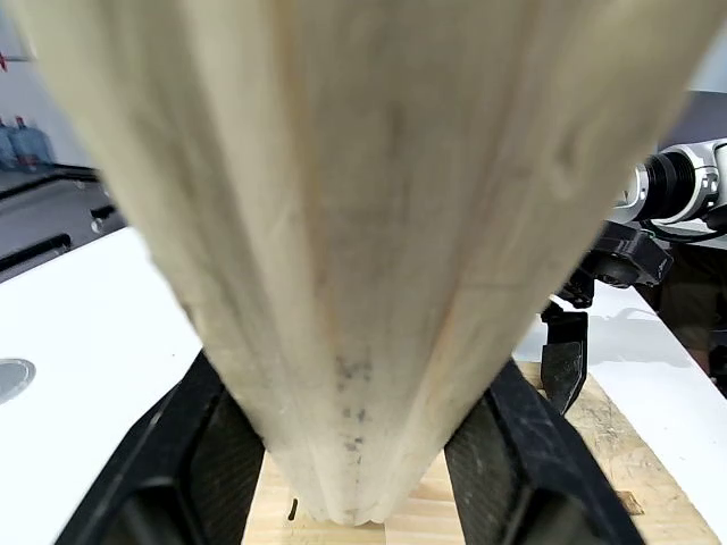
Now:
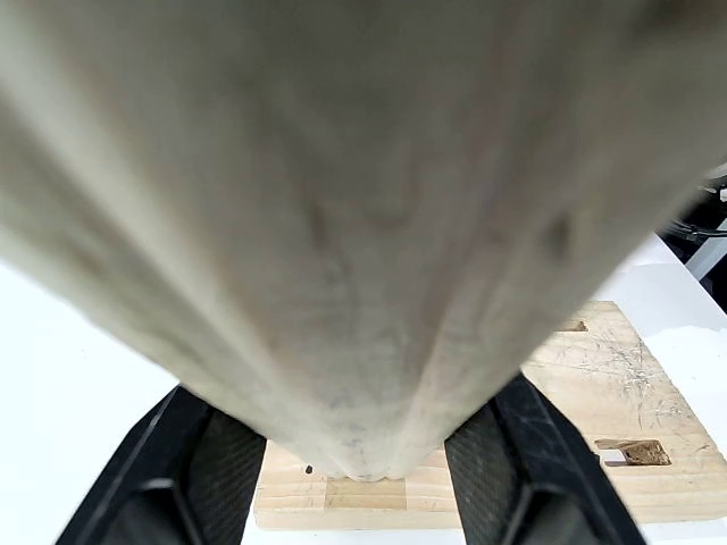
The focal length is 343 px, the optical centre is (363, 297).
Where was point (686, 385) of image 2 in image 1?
[670, 467]
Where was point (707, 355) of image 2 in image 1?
[699, 444]
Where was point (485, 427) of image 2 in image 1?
on the gripper
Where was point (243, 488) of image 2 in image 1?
on the gripper
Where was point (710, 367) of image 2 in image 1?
[701, 455]
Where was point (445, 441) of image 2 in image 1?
on the gripper
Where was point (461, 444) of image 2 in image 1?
on the gripper
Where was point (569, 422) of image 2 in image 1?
on the gripper
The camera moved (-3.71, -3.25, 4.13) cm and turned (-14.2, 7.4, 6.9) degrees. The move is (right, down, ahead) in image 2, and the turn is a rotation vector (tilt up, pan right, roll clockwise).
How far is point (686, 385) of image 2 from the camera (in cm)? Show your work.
In image 1: (670, 467)
Lens distortion: small
Corrected for the turn = (670, 467) rotated by (14.2, -7.4, -6.9) degrees = (591, 332)
Shift in x = 591 - 686 = -95 px
Pixels from centre = 591 - 363 = 228 px
Depth = (focal length * move right - pixels from centre * move ahead) / shift = (343 * (-3.71) - 228 * 4.13) / (-95) = (-1272.53 - 941.64) / (-95) = -2214.17 / (-95) = 23.3 cm
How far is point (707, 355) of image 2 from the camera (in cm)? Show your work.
In image 1: (699, 444)
Lens distortion: small
Corrected for the turn = (699, 444) rotated by (14.2, -7.4, -6.9) degrees = (615, 310)
Shift in x = 615 - 707 = -92 px
Pixels from centre = 615 - 363 = 252 px
Depth = (focal length * move right - pixels from centre * move ahead) / shift = (343 * (-3.71) - 252 * 4.13) / (-92) = (-1272.53 - 1040.76) / (-92) = -2313.29 / (-92) = 25.1 cm
